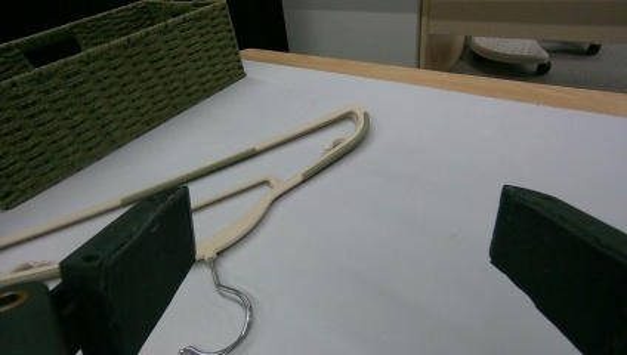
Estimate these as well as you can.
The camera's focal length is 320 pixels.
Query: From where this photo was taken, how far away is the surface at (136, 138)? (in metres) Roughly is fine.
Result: 0.44 meters
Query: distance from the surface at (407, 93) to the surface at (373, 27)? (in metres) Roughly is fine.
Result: 1.24 meters
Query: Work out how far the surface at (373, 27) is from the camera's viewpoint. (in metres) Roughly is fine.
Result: 1.50 meters
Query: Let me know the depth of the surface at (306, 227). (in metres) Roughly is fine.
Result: 0.27 meters
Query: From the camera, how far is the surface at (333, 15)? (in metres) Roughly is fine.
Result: 1.57 meters
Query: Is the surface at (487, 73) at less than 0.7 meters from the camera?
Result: No
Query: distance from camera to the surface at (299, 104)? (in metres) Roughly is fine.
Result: 0.44 meters
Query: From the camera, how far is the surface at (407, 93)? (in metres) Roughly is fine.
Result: 0.42 meters
